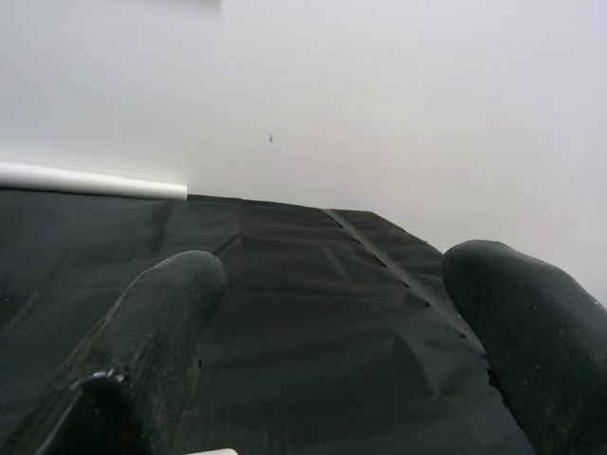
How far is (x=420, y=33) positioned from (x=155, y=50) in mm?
423

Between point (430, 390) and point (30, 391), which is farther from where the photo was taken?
point (430, 390)

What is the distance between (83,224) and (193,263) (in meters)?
0.375

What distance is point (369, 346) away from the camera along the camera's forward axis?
27.8 cm

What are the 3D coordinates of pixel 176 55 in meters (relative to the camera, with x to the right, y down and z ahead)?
(-0.180, -0.241, 0.549)

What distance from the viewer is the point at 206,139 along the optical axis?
0.598 metres

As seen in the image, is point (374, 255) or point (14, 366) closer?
point (14, 366)

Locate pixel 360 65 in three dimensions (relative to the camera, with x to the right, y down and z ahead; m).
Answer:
(0.096, -0.258, 0.627)

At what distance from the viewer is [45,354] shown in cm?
21.0

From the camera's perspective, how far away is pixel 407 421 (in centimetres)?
21.4

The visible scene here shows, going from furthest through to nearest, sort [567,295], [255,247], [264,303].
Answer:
[255,247], [264,303], [567,295]

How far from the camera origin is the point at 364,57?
0.624 meters

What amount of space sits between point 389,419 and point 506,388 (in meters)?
0.158

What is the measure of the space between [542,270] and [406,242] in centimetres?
50.2

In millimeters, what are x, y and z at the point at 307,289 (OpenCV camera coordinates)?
(5, 61, 350)

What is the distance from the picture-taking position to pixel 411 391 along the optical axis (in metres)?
0.239

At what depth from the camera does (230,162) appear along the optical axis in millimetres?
620

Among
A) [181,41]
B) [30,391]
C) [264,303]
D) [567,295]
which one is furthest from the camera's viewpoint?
[181,41]

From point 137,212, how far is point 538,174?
0.774m

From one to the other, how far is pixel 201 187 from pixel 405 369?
45.4 cm

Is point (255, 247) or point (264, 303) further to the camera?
point (255, 247)

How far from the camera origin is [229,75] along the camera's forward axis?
579 millimetres

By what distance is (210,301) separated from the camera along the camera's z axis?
0.276ft
